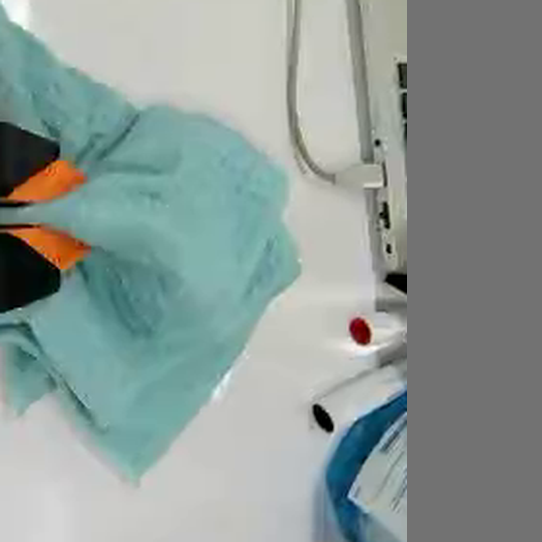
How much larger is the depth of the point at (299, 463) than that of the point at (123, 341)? The point at (299, 463) is 0.081 meters farther back.
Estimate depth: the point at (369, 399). The depth is 0.291 meters.
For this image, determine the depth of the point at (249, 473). It's roughly 0.272 meters from the lens.
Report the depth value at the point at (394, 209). 0.288 meters or so.
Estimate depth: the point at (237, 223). Maybe 0.195 meters.
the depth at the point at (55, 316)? About 0.193 meters from the camera.
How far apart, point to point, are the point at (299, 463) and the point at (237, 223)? Roughly 0.164 meters.
